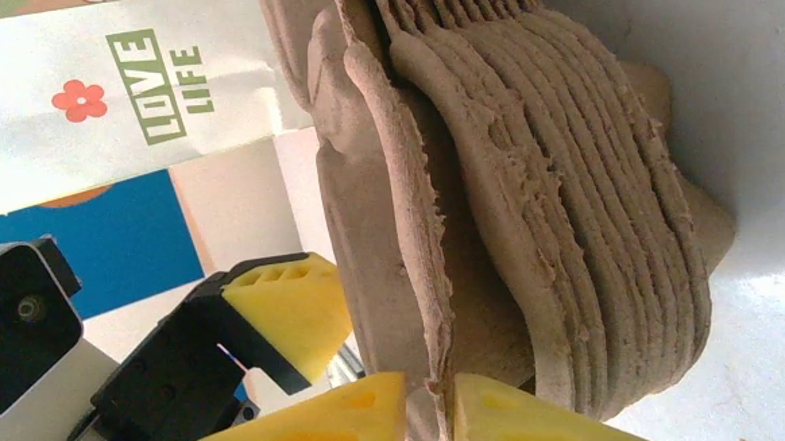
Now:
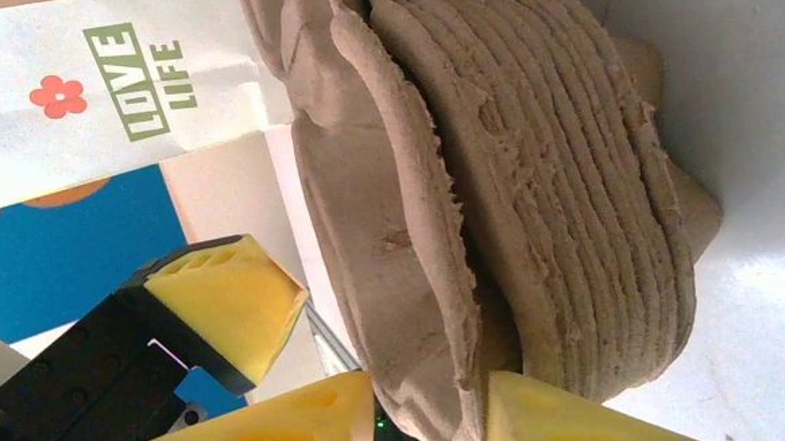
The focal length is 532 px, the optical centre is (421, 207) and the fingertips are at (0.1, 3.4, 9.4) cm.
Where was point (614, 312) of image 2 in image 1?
[632, 313]
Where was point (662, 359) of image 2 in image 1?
[682, 361]
